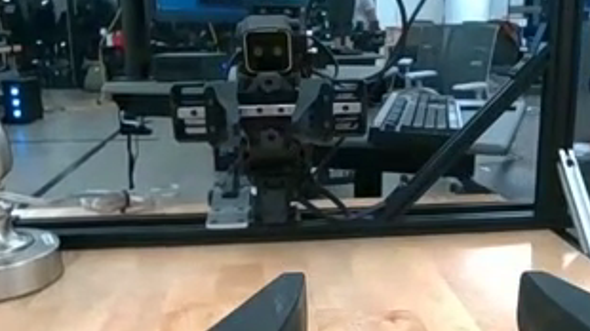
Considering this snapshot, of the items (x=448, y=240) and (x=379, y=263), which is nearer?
(x=379, y=263)

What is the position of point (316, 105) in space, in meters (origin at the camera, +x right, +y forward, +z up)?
(0.022, 0.583, 0.056)

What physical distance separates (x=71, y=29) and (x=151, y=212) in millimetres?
5121

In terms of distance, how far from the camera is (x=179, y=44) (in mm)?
1250

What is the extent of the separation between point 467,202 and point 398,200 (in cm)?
12.3

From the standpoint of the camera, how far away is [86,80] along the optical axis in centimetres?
573.6

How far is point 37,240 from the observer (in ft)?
2.23

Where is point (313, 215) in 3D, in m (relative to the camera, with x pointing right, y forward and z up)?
(0.025, 0.796, -0.065)

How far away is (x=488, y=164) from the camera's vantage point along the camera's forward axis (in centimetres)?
90.9

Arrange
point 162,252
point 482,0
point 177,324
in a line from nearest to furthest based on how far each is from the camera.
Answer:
point 177,324
point 162,252
point 482,0

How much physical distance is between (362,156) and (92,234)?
47.3 centimetres

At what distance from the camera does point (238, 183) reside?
0.91 m

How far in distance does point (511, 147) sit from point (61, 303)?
2.079ft

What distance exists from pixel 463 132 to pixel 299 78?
0.863 ft

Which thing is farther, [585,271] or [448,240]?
[448,240]

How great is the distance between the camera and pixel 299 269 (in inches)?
26.52

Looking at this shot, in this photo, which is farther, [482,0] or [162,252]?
[482,0]

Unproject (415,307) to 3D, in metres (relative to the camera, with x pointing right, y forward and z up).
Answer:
(0.115, 0.573, -0.134)

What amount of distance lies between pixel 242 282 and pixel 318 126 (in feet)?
0.60

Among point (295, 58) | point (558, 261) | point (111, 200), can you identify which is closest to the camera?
point (295, 58)

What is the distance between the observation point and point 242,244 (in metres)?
0.75

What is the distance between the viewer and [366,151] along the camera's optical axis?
1044mm

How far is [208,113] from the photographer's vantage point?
0.59 metres
